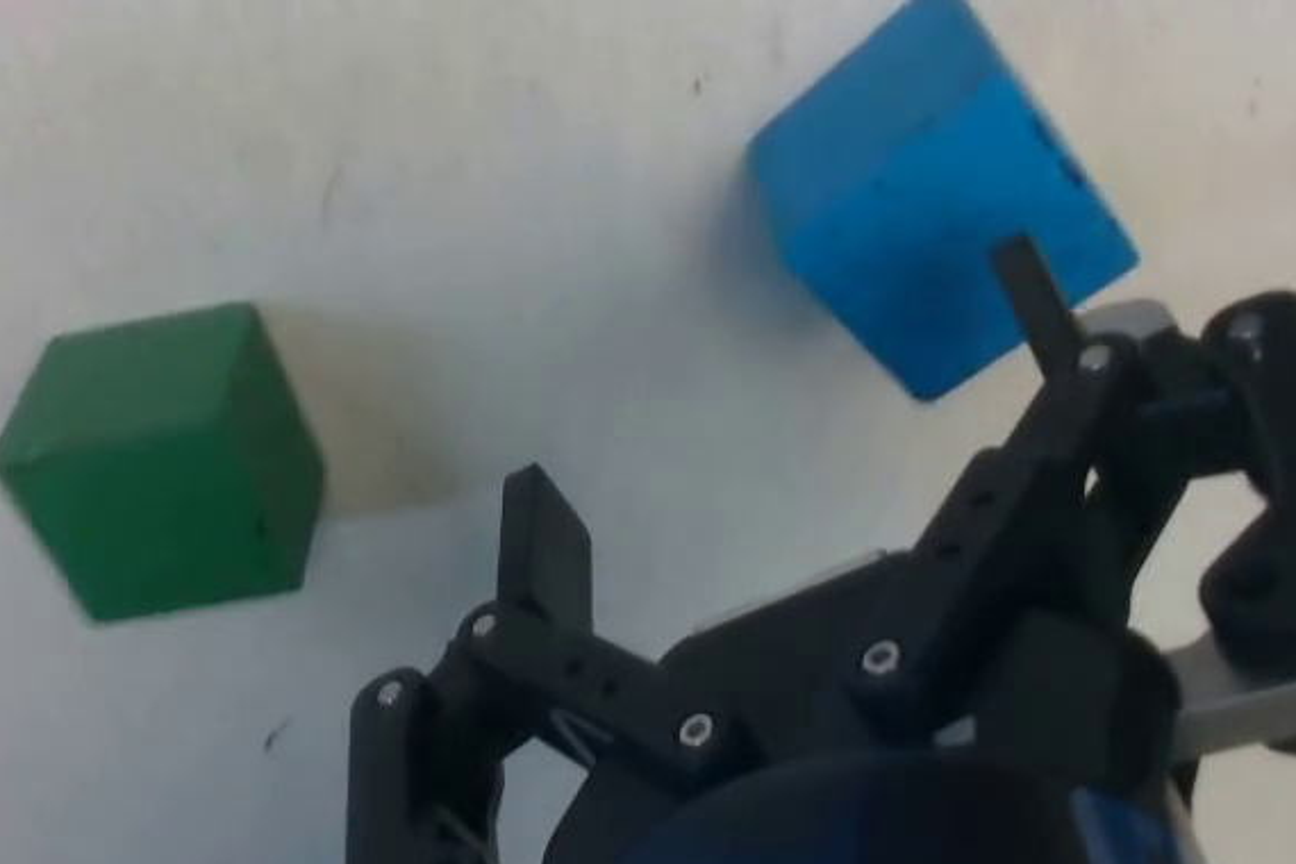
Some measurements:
Q1. In the real world, how wide is the green block located at column 164, row 462 in cm? Leave out the unit.
A1. 6.9

Q2. How far from the camera would you say the blue block located at column 940, row 192 is in cm? Leave out the unit.
A2. 24.4

Q3. Between the blue block located at column 940, row 192 and the green block located at column 164, row 462, how far is it in cm? Leave out the unit.
A3. 16.0

Q4. What's the camera's distance to the green block located at column 164, row 462 in cm? Leave out the unit.
A4. 28.4

